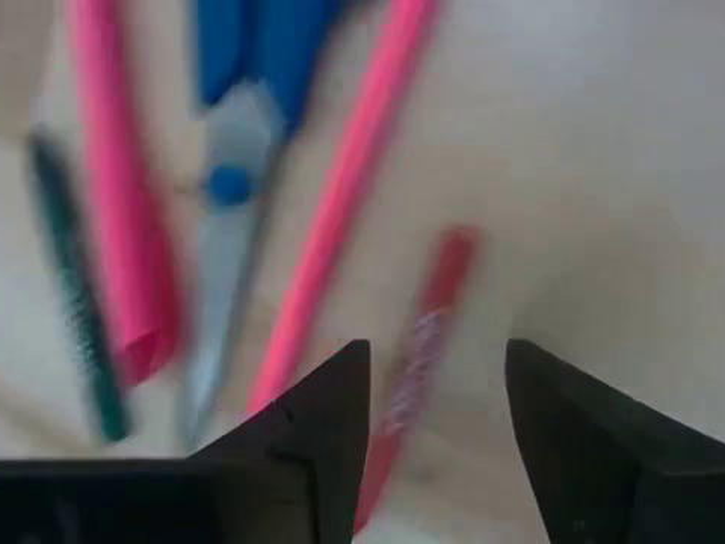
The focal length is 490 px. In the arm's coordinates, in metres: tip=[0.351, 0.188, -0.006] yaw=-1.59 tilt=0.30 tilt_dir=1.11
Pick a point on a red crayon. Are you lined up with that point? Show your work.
Red crayon: pixel (416, 370)
Where the gripper would land: (444, 350)
Offset right in the picture ≈ -0.006 m
Offset up in the picture ≈ -0.006 m
Picture right, in the arm's axes = (cos(yaw), sin(yaw)) = (cos(-1.59), sin(-1.59)) = (-0.019, -1.000)
Picture up, in the arm's axes = (-sin(yaw), cos(yaw)) = (1.000, -0.019)
Move = offset right · picture right + offset up · picture up = -0.006 · (-0.019, -1.000) + (-0.006) · (1.000, -0.019) = (-0.006, 0.006) m
Target = tip + move = (0.351, 0.188) + (-0.006, 0.006) = (0.345, 0.194) m
Length of the move = √((-0.006)² + 0.006²) = 0.008 m
Lined up (within 0.02 m)? 0.008 < 0.02, so yes
